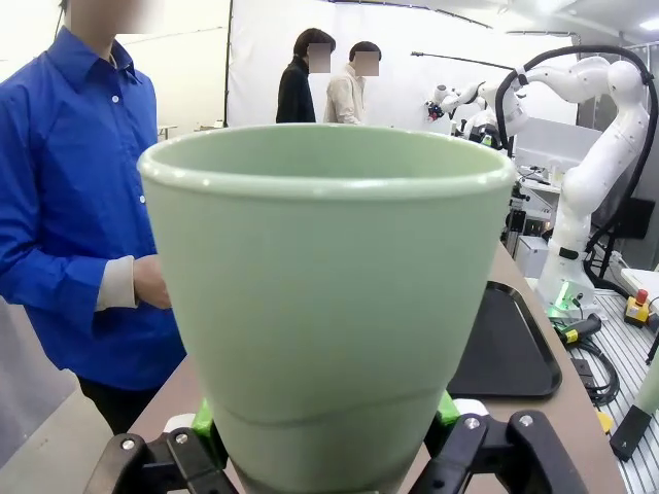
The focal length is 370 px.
Now determine: the spot at pixel <91, 286> or the spot at pixel <209, 90>, which is farther from the camera?
spot at pixel <209, 90>
Which of the spot at pixel <155, 352> and the spot at pixel <360, 26> is at the greater distance from the camera?
spot at pixel <360, 26>
How far is it from the spot at pixel <76, 300> over to the spot at pixel <209, 90>? I need it in centimeters. Number only.
525.7
How do the spot at pixel <427, 22> and the spot at pixel <76, 300> compare, which is closer to the camera?
spot at pixel <76, 300>
